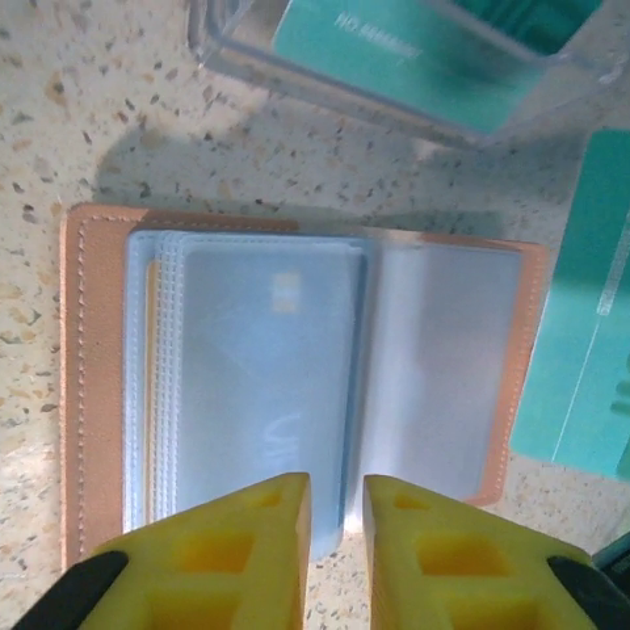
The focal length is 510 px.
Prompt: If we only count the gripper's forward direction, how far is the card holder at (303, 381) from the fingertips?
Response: Roughly 46 millimeters.

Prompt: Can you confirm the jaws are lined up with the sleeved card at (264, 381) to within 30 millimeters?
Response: Yes.

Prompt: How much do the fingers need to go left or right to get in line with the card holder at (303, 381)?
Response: Left by 9 millimeters.

